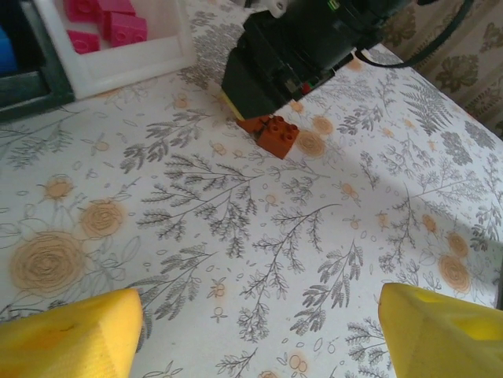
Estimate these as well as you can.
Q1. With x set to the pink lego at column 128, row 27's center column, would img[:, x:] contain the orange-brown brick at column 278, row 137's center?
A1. Yes.

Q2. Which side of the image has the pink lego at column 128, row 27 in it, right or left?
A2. Left.

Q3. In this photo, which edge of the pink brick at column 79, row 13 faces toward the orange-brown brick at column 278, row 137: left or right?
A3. Right.

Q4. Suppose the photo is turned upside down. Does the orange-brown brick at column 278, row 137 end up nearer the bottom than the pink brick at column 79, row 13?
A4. No.

